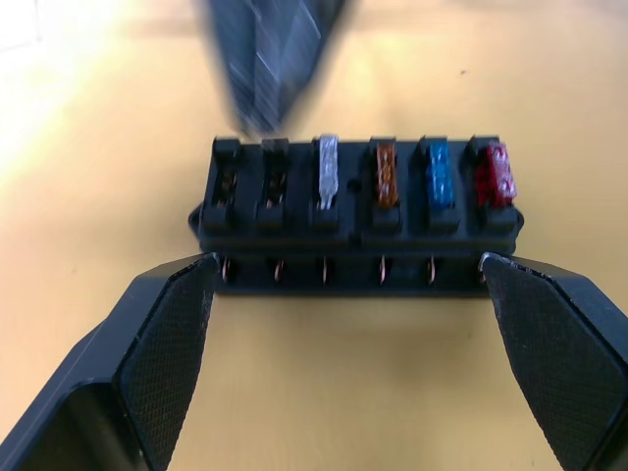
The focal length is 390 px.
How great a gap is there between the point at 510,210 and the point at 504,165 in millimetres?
14

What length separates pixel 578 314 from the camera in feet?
0.217

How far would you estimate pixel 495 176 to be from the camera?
10.9cm

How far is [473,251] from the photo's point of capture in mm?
112

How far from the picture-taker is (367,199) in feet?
0.379

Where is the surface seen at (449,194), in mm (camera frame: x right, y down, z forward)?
(38, -11, 108)

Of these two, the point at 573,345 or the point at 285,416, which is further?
the point at 285,416

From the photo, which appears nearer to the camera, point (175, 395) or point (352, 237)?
point (175, 395)

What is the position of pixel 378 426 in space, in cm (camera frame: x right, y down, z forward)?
(1.8, 5.4, 10.7)

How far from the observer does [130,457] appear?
0.060m

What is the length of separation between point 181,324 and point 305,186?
58 millimetres

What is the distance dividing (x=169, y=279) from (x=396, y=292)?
72mm

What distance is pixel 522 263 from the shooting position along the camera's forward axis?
3.39 inches

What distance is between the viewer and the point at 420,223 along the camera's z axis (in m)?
0.112

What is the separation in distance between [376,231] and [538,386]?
0.054 metres

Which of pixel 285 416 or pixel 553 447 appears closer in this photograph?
pixel 553 447

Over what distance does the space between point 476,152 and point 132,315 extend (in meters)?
0.103

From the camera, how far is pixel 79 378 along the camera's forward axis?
0.055 metres

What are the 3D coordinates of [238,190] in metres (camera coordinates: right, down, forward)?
(-0.023, -0.014, 0.118)

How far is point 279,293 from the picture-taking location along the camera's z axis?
0.414 feet
